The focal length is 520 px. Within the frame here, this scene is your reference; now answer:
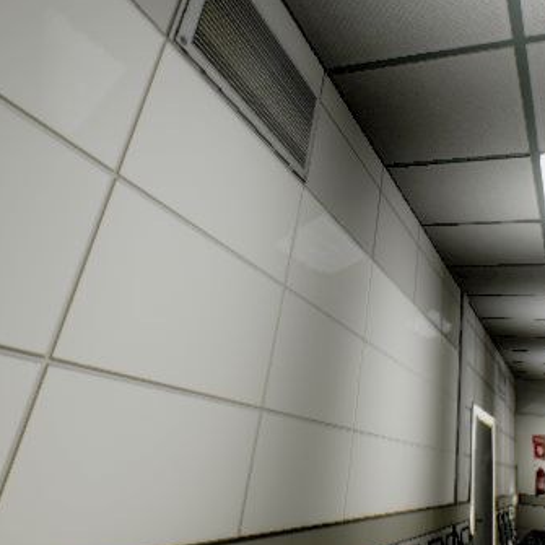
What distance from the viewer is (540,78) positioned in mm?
2319

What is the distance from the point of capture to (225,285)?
6.42 ft

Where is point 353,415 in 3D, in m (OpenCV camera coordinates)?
(0.48, 0.78, 3.00)

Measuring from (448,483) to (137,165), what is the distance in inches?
181

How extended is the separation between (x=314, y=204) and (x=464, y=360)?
389cm

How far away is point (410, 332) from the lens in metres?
3.99

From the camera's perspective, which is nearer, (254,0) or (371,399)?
(254,0)

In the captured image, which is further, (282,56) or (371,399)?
(371,399)

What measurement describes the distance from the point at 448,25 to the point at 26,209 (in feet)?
6.08

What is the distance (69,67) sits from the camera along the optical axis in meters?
1.37

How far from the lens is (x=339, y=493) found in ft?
9.29

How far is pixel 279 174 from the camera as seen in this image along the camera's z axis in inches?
89.2

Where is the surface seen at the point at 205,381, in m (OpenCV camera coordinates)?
(-0.20, 0.35, 1.88)

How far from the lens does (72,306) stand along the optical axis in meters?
1.42

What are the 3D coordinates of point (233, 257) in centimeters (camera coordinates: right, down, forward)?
(-13, -7, 200)

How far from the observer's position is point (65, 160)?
4.53 feet

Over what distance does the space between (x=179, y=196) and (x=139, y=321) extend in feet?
1.34

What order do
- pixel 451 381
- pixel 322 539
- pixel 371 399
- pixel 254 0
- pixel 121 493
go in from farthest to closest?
pixel 451 381 → pixel 371 399 → pixel 322 539 → pixel 254 0 → pixel 121 493

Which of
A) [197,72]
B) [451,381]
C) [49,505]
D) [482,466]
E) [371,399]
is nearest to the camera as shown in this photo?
[49,505]

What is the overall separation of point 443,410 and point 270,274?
3.36m

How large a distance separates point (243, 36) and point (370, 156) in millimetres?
1485

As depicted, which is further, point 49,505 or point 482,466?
point 482,466

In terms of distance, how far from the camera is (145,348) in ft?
5.38
